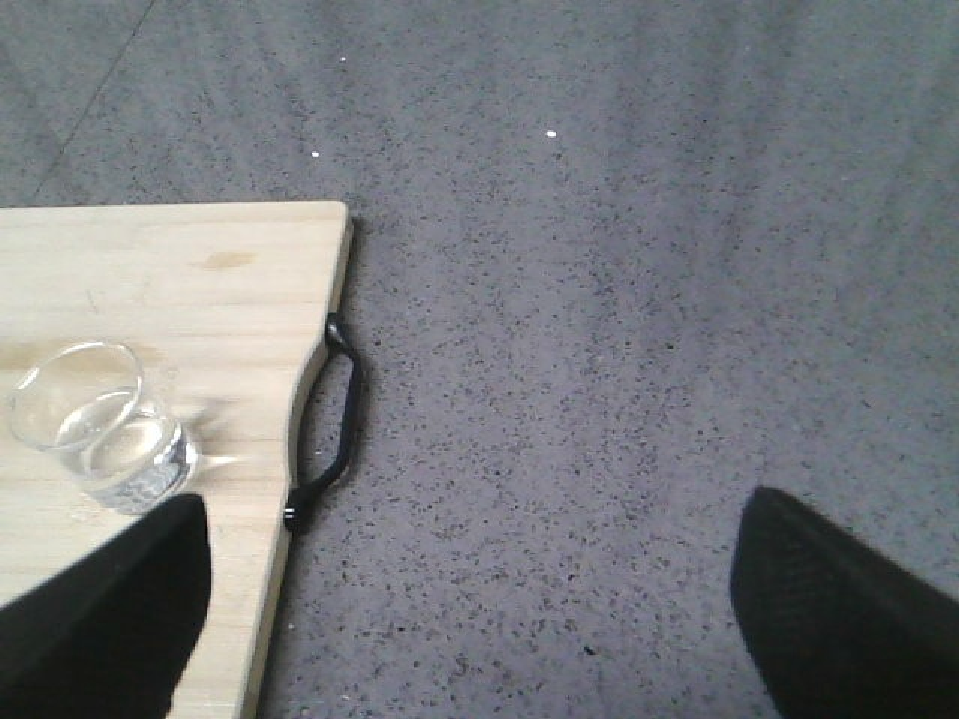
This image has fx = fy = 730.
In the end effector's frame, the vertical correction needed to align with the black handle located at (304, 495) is 0.099 metres down.
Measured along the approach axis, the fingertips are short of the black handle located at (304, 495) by 0.172 metres.
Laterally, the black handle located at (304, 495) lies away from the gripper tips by 0.075 metres to the left.
